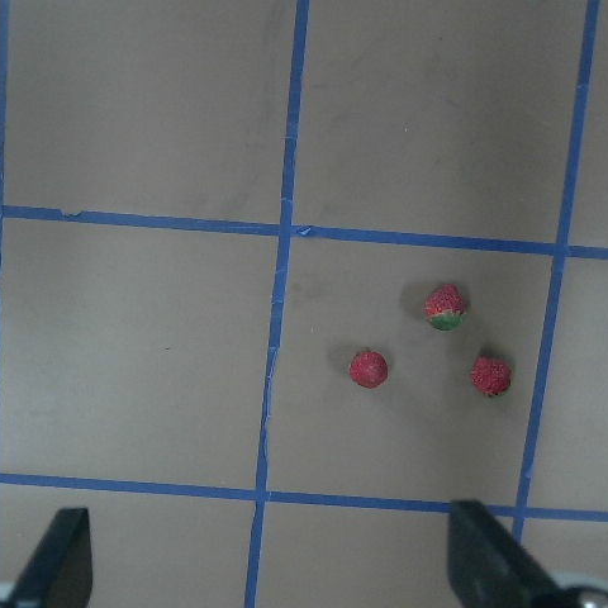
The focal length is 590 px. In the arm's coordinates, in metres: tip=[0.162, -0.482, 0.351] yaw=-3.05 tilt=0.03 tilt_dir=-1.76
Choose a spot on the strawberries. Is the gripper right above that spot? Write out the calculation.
Strawberries: pixel (443, 305)
Where the gripper would land: (235, 344)
Offset right in the picture: about 0.170 m
Offset up in the picture: about 0.032 m
Picture right, in the arm's axes = (cos(yaw), sin(yaw)) = (cos(-3.05), sin(-3.05)) = (-0.996, -0.091)
Picture up, in the arm's axes = (-sin(yaw), cos(yaw)) = (0.091, -0.996)
Move = offset right * picture right + offset up * picture up = 0.170 * (-0.996, -0.091) + 0.032 * (0.091, -0.996) = (-0.166, -0.047) m
Goal = tip + move = (0.162, -0.482) + (-0.166, -0.047) = (-0.004, -0.529) m
Length of the move = sqrt((-0.166)^2 + (-0.047)^2) = 0.173 m
Lined up (within 0.02 m)? 0.173 >= 0.02, so no
